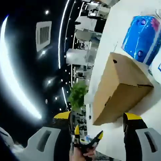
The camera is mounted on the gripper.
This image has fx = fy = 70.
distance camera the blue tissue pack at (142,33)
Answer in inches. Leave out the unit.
3.3

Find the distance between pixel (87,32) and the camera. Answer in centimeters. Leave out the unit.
216.6

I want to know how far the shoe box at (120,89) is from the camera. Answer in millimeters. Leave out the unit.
111

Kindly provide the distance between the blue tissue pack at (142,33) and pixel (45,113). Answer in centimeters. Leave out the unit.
428.9

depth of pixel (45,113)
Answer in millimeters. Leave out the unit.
3277

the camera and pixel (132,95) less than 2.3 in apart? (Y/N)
N

